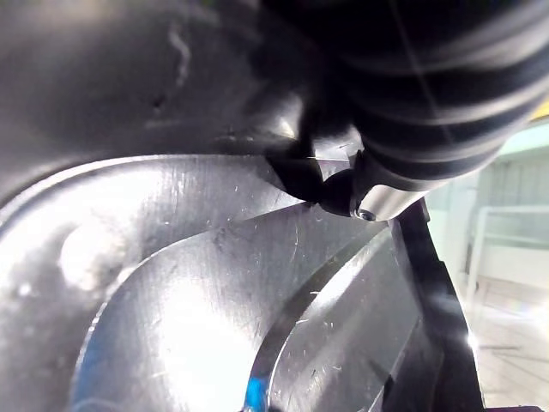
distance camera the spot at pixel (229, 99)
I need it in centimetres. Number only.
7

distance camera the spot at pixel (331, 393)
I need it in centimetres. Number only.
12

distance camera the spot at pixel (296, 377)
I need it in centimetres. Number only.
10

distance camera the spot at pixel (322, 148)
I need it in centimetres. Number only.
10

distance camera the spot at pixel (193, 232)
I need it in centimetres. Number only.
8

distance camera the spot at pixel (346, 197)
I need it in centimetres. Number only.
11

